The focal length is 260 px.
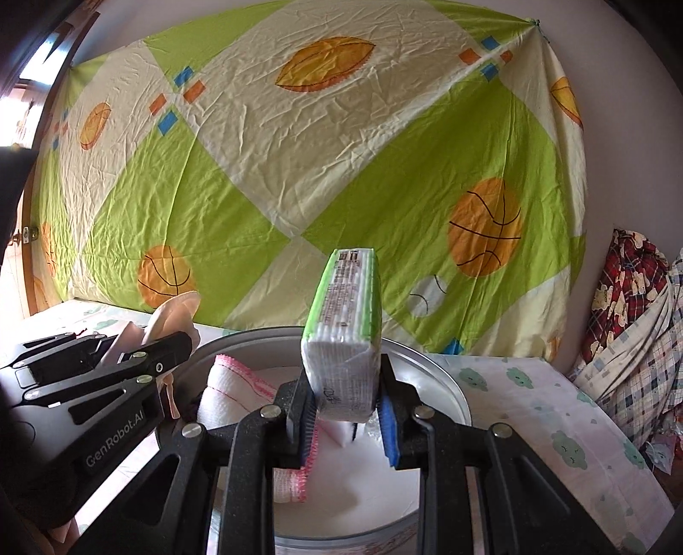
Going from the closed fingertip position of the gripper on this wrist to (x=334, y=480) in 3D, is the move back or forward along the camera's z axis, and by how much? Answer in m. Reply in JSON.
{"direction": "forward", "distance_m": 0.042}

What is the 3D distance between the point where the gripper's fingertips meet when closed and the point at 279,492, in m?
0.11

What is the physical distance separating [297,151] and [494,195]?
0.31 meters

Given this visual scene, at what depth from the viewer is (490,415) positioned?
0.26 m

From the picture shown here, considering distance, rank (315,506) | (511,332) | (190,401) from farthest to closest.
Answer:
1. (511,332)
2. (190,401)
3. (315,506)

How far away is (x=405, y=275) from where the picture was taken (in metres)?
0.40

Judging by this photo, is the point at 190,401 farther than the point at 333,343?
Yes

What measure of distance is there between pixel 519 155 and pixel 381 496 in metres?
0.49

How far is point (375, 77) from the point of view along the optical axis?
293 millimetres

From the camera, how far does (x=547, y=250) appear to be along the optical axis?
13.31 inches

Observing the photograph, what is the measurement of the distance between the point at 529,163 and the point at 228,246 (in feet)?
1.68

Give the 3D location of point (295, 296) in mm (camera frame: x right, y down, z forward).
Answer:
(-79, 3, 418)

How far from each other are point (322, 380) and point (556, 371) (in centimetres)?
48.1

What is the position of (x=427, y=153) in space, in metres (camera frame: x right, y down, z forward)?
(0.124, -0.209, 0.336)

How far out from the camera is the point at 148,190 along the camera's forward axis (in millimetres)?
342

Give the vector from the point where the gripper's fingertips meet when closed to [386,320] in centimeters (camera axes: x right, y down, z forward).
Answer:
(6.5, 0.6, 28.6)

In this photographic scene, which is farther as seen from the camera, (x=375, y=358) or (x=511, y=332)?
(x=511, y=332)

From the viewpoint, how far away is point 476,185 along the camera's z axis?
34.5cm

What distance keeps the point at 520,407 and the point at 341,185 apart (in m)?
0.39

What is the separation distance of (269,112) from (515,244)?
0.44m

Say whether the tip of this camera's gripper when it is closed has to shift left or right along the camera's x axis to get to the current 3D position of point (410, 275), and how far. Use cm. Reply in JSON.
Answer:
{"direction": "right", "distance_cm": 10.1}

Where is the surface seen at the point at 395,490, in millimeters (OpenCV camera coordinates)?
(40, 155, 161)

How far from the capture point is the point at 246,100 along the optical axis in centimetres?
30.4

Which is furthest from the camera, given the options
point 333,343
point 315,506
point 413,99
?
point 413,99

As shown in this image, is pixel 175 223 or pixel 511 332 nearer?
pixel 175 223

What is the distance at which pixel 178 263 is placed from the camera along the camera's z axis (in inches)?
15.07

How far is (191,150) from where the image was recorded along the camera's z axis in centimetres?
32.5
